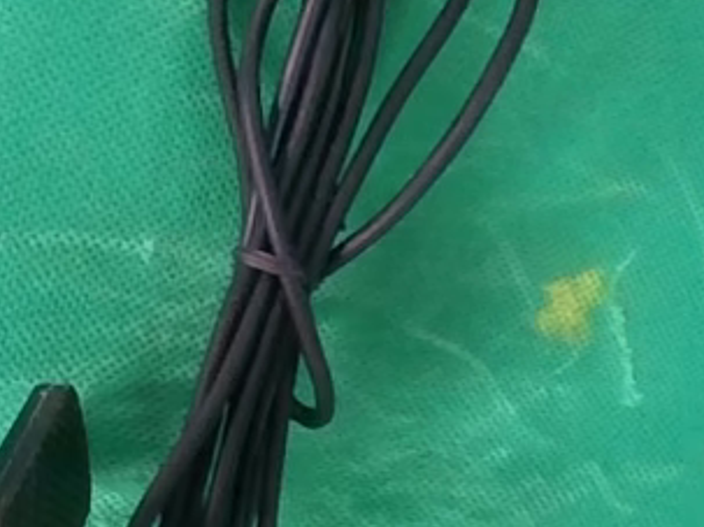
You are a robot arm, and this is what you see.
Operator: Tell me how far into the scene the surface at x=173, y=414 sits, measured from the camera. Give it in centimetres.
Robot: It's 16.2 centimetres away.
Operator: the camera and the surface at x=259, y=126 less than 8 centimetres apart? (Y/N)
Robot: N
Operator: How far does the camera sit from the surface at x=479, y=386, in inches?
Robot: Looks like 7.1 inches.
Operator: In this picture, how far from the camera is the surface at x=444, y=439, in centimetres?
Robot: The surface at x=444, y=439 sits about 17.9 centimetres away.
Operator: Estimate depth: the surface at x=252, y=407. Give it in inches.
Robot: Roughly 6.1 inches from the viewpoint.
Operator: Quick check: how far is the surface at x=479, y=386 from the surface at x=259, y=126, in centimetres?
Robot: Around 6.2 centimetres, point to point.
